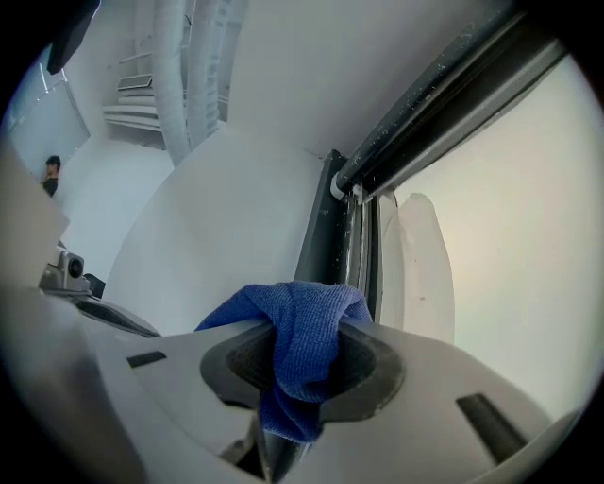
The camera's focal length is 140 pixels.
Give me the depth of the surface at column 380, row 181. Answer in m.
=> 0.149 metres.
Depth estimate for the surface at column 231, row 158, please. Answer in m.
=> 0.222 metres.
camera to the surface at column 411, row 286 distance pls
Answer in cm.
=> 13.9 centimetres.
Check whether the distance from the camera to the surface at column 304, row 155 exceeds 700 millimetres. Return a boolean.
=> False
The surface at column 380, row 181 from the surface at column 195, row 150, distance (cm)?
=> 30.7 centimetres.
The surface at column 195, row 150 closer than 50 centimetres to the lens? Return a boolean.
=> True
